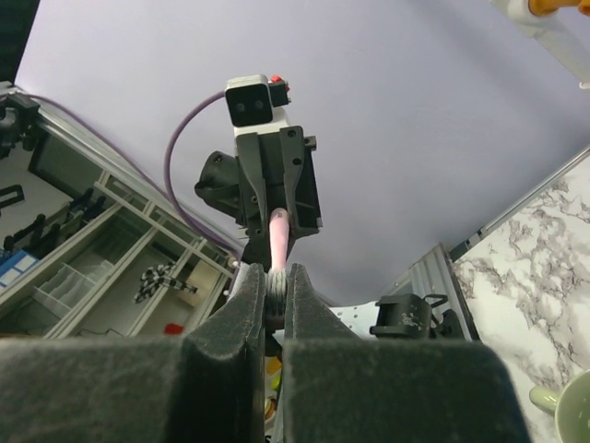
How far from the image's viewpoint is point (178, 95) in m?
0.709

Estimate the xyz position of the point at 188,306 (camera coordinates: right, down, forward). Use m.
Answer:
(-0.807, 0.610, 2.660)

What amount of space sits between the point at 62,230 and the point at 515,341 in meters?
2.665

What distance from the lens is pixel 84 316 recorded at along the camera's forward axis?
2.111m

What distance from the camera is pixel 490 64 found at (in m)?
0.597

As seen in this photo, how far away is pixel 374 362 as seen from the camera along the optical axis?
0.033 m

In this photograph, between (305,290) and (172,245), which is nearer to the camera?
(305,290)

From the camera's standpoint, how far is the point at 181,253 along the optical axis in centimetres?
273.8

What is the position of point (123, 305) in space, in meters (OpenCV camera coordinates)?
(-1.139, 0.526, 2.339)

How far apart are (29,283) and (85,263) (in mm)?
360

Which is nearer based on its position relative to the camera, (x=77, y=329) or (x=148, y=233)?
(x=77, y=329)

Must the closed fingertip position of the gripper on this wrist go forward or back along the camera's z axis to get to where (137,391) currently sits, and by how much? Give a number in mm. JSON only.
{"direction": "back", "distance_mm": 116}

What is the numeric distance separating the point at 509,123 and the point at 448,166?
0.409ft

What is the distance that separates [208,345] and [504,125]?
2.363 ft

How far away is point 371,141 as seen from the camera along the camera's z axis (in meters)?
0.697

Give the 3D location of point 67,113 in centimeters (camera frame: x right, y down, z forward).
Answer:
(-49.3, -23.6, 76.6)

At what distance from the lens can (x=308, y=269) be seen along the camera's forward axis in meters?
0.884

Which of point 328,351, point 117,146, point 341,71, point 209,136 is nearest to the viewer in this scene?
point 328,351

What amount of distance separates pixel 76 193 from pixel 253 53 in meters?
2.458

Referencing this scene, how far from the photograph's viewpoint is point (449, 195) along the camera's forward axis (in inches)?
28.61

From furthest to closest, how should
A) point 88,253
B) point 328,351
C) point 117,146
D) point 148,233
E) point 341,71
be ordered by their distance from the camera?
point 148,233, point 88,253, point 117,146, point 341,71, point 328,351

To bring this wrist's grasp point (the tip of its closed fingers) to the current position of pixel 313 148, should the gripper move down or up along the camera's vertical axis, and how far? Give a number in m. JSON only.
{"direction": "up", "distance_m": 0.093}

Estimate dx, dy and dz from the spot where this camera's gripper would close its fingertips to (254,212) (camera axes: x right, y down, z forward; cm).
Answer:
(-3.2, -2.9, 16.9)

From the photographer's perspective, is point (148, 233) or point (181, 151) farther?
point (148, 233)

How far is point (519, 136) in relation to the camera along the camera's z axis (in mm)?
647

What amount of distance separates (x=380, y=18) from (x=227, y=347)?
25.60 inches

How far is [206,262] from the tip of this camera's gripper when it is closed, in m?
2.755
